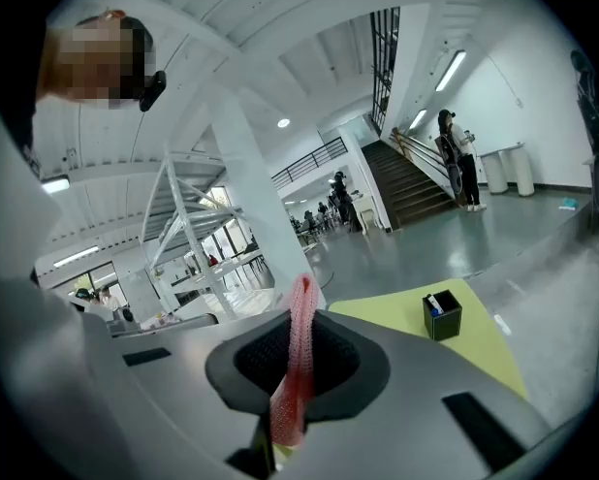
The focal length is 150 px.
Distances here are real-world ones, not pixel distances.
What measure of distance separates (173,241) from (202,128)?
1365mm

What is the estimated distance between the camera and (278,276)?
1.12 m

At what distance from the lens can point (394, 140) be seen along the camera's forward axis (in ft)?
11.86

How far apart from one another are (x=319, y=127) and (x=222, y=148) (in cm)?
673.7

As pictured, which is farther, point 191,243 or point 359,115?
point 359,115

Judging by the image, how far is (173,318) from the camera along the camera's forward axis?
1543 mm

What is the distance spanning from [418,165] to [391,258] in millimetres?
3096

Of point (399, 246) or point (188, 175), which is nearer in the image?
point (188, 175)

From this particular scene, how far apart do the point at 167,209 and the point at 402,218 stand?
11.453 ft

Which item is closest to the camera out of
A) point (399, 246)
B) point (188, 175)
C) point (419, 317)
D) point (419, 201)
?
point (419, 317)

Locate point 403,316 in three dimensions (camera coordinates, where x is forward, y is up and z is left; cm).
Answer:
(42.4, -27.4, -37.0)

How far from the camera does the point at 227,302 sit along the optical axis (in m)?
0.81

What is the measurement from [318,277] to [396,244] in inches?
48.15

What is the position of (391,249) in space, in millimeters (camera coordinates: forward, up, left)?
(1824, -135, -1255)

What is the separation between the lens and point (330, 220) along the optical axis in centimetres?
593.6

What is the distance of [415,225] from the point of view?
2104mm

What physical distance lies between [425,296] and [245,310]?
49.69 inches

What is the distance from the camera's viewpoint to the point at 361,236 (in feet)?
10.06

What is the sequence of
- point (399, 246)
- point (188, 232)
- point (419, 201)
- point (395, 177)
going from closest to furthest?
point (188, 232) → point (399, 246) → point (419, 201) → point (395, 177)

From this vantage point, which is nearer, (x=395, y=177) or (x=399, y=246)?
(x=399, y=246)

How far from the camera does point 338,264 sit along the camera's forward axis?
2233mm

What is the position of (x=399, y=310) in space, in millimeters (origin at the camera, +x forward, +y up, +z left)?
(458, -267, -375)

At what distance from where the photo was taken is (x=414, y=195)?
8.070ft
